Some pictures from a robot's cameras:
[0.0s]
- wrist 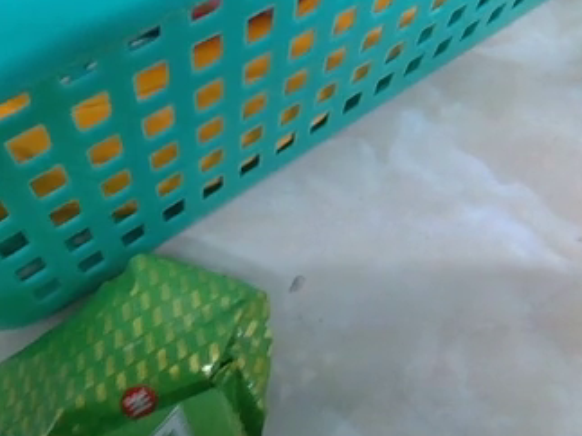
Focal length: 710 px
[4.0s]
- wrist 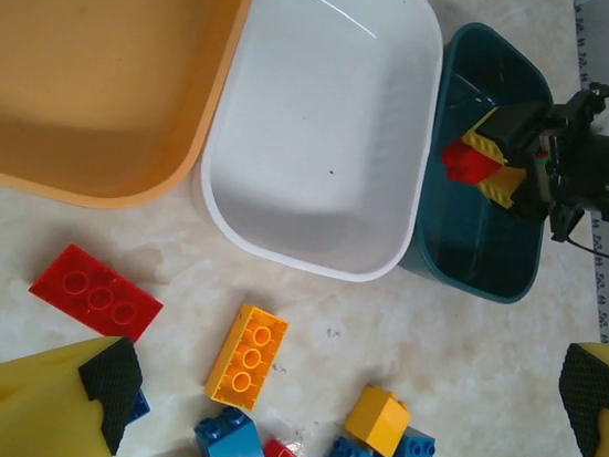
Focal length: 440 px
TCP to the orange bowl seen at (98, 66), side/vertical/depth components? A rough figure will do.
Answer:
Left 6 inches, then up 1 inch, then forward 8 inches
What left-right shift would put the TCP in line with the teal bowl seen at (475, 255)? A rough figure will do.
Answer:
Right 5 inches
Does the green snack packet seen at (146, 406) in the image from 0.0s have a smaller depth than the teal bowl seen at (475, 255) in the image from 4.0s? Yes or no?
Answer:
Yes
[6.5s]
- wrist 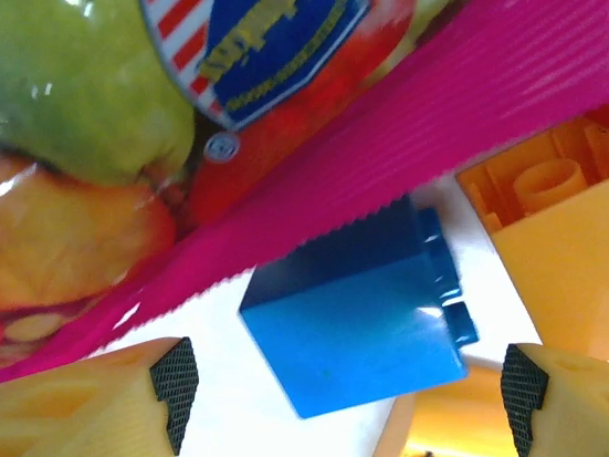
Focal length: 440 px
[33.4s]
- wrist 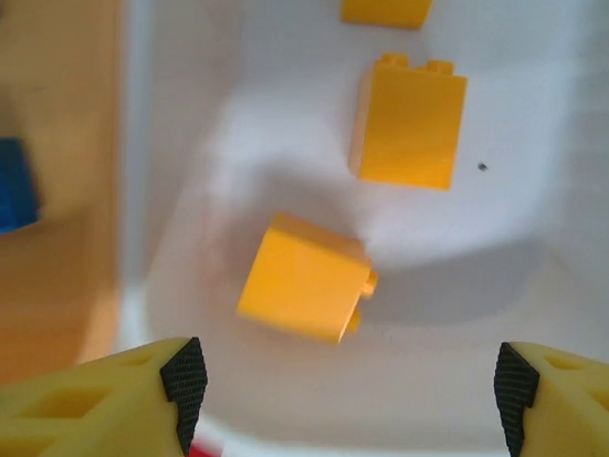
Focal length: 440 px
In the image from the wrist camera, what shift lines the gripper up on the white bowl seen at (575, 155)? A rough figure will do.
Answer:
Right 4 inches, then up 0 inches
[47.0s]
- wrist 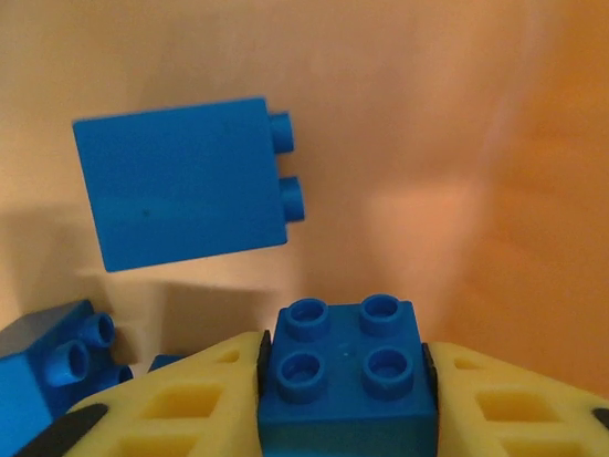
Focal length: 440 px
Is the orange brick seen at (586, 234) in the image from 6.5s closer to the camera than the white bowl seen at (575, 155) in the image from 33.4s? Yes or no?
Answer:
Yes
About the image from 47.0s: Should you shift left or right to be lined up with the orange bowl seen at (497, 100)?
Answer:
Right
